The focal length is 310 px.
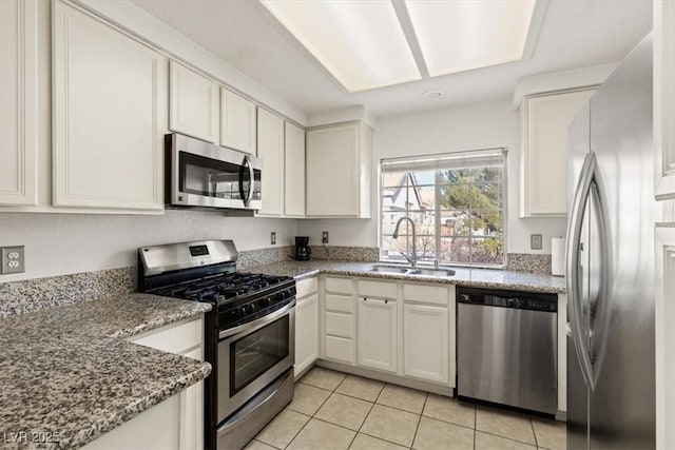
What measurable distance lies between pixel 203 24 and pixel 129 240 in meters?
1.32

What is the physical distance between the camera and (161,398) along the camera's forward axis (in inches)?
27.8

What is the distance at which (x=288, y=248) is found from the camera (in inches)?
132

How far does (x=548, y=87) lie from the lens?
88.4 inches

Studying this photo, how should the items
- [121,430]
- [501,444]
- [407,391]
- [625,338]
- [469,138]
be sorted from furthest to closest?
[469,138] → [407,391] → [501,444] → [625,338] → [121,430]

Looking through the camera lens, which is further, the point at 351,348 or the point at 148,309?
the point at 351,348

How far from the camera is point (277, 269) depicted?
2713mm

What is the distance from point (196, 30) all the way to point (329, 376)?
2.66 m

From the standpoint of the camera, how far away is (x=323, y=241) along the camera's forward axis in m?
3.39

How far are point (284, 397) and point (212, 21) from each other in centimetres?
238

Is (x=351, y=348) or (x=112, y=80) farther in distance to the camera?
(x=351, y=348)

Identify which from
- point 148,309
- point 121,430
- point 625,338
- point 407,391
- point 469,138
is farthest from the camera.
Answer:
point 469,138

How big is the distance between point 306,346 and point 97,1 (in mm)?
2454

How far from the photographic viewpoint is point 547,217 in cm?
243

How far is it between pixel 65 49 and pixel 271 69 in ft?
3.96

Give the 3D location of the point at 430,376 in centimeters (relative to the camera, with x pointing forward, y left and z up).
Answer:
(233, -70, -115)

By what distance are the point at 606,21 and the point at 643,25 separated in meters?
0.23

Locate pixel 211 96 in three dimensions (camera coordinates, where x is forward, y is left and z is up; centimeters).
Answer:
(204, 83, 85)

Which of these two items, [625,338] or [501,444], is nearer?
[625,338]

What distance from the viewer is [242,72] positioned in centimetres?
226

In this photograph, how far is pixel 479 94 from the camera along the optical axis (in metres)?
2.61

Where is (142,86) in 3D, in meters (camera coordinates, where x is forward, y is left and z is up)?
(1.62, 1.02, 0.72)

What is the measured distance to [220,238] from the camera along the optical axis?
250cm
